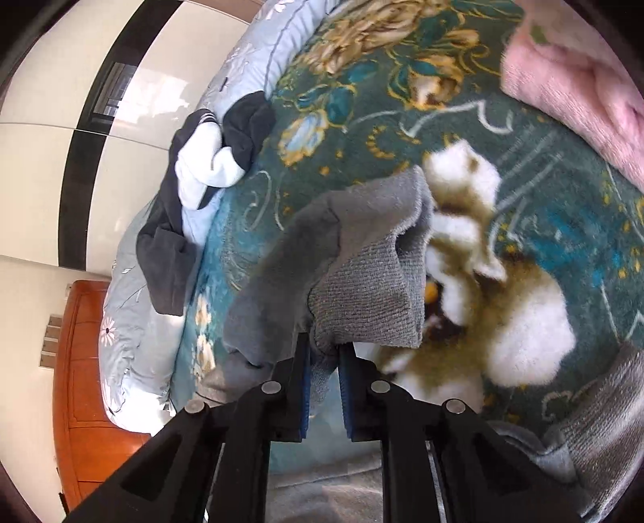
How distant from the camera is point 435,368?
0.107 metres

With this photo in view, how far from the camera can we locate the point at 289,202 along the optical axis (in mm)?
223

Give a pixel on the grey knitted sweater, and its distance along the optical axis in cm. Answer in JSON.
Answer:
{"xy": [362, 278], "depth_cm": 10.4}

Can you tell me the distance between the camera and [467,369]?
0.311 feet

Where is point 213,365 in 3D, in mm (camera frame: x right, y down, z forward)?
(-162, 134, 332)

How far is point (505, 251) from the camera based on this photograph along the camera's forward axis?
8.9 cm

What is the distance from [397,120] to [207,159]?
0.234 meters

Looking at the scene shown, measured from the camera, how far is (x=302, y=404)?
0.243ft

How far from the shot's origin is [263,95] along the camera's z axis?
10.49 inches

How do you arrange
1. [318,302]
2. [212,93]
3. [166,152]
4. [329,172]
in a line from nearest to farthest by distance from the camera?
[318,302]
[329,172]
[212,93]
[166,152]

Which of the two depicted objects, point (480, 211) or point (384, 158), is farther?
point (384, 158)

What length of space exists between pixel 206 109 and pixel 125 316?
2.895ft

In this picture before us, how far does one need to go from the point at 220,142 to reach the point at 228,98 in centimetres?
10.4

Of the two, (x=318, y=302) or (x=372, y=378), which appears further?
(x=318, y=302)

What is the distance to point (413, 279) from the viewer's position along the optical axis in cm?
10.5

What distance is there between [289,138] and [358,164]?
125 mm

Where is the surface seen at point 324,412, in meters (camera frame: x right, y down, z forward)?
(0.003, 0.097, 0.158)

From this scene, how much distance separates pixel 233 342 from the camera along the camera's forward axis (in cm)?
19.7
